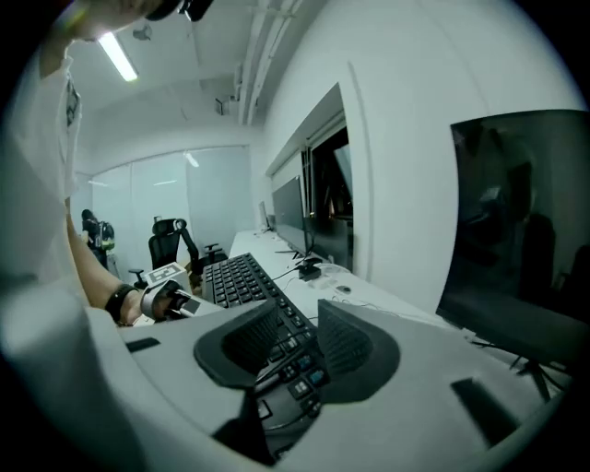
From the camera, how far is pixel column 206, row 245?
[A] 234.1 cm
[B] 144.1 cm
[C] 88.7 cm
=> A
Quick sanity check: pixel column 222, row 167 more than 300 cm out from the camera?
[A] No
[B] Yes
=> A
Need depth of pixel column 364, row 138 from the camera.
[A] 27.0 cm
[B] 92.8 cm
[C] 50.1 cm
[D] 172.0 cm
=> C
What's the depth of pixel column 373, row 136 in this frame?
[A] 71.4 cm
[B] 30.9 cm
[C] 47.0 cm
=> C
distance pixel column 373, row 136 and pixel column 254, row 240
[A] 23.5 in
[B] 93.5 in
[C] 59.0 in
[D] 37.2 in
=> C
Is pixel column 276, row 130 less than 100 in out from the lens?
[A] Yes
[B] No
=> A
